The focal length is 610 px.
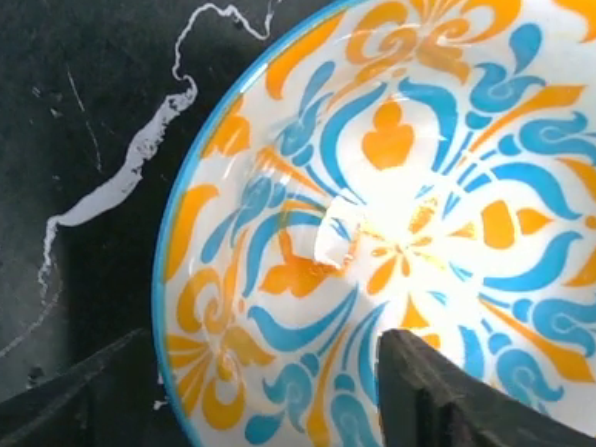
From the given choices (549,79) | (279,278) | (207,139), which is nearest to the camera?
(207,139)

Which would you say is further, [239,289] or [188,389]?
[239,289]

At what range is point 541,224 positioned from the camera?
0.508 feet

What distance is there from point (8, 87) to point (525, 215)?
13.0 centimetres

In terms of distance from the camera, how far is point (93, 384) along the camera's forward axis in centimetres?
10.0

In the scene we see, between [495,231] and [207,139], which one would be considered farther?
[495,231]

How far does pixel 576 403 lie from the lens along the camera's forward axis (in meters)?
0.143

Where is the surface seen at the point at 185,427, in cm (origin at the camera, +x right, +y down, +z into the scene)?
(-2.0, 3.7, 10.7)

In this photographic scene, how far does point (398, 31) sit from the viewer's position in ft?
0.364

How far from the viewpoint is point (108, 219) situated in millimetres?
153

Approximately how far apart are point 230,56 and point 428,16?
5.8 centimetres

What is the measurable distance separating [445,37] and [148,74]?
0.071 metres

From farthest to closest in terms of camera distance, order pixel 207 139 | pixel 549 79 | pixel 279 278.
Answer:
pixel 279 278, pixel 549 79, pixel 207 139

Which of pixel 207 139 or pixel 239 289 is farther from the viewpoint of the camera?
pixel 239 289

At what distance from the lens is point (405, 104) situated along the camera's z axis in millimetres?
143

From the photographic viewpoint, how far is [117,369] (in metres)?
0.110

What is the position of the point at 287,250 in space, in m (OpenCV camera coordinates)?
(-0.003, 0.007, 0.150)

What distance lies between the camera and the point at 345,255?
0.508ft

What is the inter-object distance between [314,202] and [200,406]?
0.194ft

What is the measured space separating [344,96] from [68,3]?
0.068 meters

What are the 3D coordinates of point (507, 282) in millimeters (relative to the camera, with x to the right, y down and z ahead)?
(56, 16, 160)

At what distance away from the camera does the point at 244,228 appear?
132 millimetres

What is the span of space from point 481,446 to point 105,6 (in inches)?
4.94
